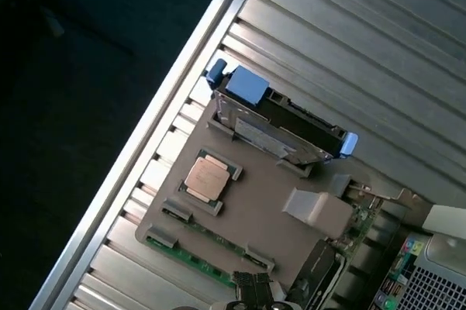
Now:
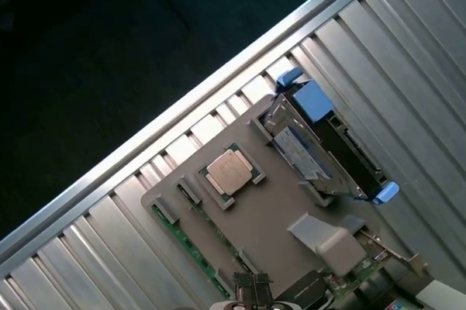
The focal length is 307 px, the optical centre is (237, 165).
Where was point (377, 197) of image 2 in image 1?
[341, 152]
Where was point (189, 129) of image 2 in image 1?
[155, 153]
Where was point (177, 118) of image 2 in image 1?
[140, 146]
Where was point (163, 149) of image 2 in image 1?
[139, 181]
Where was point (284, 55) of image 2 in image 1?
[218, 48]
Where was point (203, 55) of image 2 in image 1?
[154, 73]
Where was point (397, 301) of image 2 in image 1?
[409, 238]
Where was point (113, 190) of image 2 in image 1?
[106, 237]
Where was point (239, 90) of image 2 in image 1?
[188, 97]
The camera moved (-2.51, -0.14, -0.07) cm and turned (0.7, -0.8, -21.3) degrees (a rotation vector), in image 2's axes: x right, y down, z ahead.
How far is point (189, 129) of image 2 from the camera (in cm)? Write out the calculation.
In image 1: (155, 153)
Lens distortion: small
Without the rotation = (155, 153) rotated by (-0.7, 0.8, 21.3) degrees = (169, 129)
Parallax in x = 169 - 189 = -20 px
Pixels from centre = 169 - 237 = -68 px
Depth = (focal length · move right - pixels from centre · move ahead) / parallax = (307 · (-2.51) - (-68) · (-0.07)) / (-20) = (-770.57 - 4.76) / (-20) = -775.33 / (-20) = 38.8 cm
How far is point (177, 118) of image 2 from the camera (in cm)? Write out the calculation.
In image 1: (140, 146)
Lens distortion: small
Without the rotation = (140, 146) rotated by (-0.7, 0.8, 21.3) degrees = (157, 117)
Parallax in x = 157 - 177 = -20 px
Pixels from centre = 157 - 237 = -80 px
Depth = (focal length · move right - pixels from centre · move ahead) / parallax = (307 · (-2.51) - (-80) · (-0.07)) / (-20) = (-770.57 - 5.6) / (-20) = -776.17 / (-20) = 38.8 cm
